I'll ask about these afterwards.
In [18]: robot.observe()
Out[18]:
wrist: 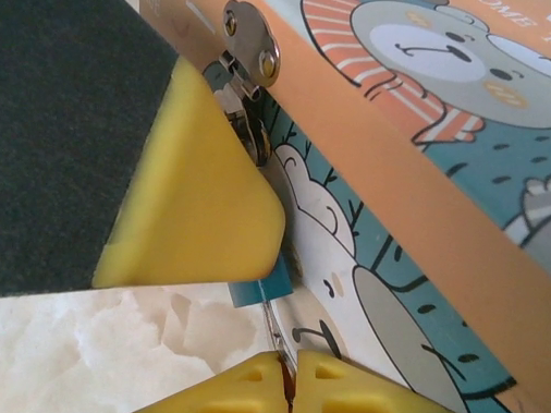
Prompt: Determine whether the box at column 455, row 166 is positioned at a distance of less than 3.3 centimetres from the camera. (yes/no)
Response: no

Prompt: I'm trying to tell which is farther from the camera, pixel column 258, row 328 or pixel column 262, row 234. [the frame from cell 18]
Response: pixel column 258, row 328

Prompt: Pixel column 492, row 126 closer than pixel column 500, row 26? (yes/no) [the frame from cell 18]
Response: yes

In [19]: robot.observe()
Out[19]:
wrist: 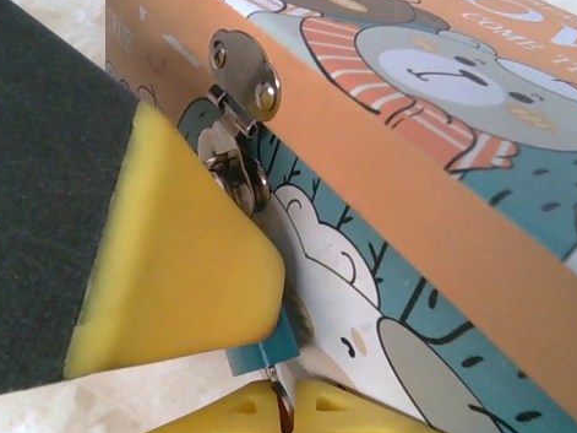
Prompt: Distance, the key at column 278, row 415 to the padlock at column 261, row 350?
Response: approx. 1.3 centimetres

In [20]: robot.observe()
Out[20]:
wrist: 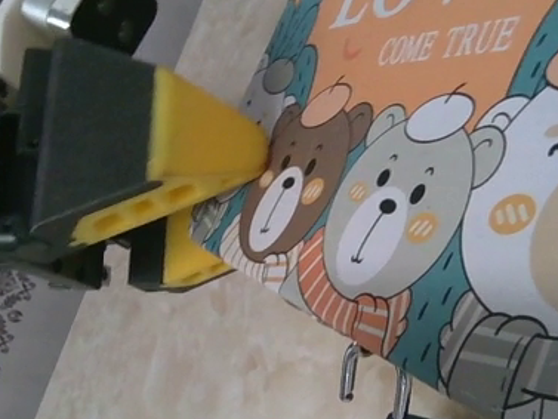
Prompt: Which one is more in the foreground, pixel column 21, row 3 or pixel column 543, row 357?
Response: pixel column 543, row 357

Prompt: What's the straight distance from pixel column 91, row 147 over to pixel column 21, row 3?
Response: approx. 9.4 centimetres

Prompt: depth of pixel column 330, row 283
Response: approx. 12.9 centimetres

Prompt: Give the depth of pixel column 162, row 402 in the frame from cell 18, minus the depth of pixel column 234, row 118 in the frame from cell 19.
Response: -2.4 centimetres

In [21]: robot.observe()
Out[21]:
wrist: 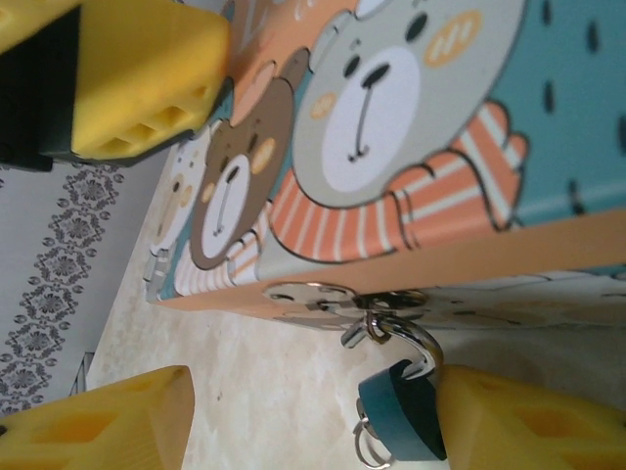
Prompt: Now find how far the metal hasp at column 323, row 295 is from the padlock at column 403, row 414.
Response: approx. 4.2 centimetres

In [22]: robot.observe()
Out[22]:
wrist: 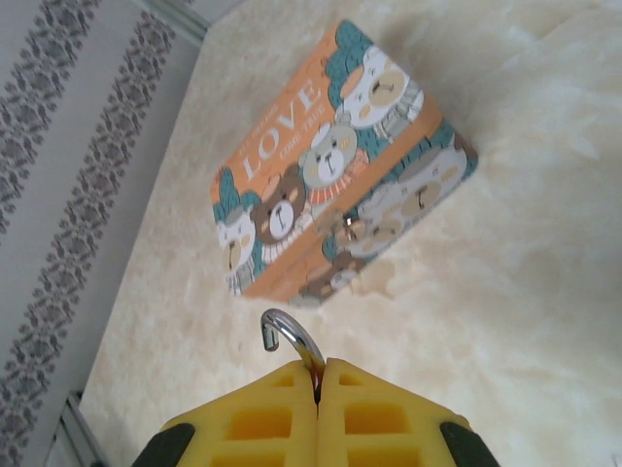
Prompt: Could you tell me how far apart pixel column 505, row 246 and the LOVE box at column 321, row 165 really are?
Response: approx. 11.5 centimetres

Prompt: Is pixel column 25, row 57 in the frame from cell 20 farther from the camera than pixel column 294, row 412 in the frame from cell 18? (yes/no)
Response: yes

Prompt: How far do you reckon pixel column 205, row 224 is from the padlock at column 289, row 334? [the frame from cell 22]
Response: approx. 41.5 centimetres

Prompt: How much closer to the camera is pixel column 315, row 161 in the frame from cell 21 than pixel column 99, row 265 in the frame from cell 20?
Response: 16.7 centimetres

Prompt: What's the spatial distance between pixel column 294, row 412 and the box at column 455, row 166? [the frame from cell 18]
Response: approx. 4.4 centimetres

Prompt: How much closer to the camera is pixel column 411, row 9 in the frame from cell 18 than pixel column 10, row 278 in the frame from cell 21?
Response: 44.4 centimetres

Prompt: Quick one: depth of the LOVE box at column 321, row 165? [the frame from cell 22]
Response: approx. 23.1 centimetres

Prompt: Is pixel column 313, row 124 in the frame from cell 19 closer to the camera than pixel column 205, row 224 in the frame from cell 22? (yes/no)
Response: yes

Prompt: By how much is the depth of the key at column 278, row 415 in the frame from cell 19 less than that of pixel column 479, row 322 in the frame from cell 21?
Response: 2.2 centimetres

